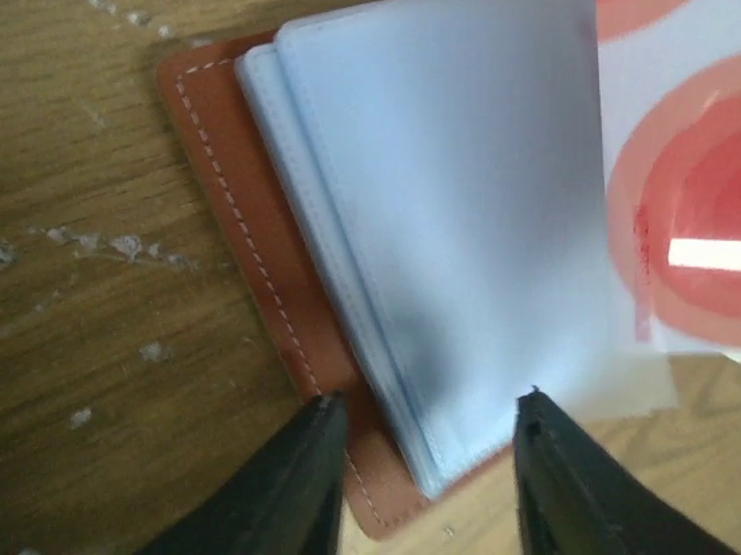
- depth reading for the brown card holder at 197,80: 9.3cm
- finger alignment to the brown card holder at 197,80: 4.2cm to the left / 5.7cm up
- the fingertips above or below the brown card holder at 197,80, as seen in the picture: below
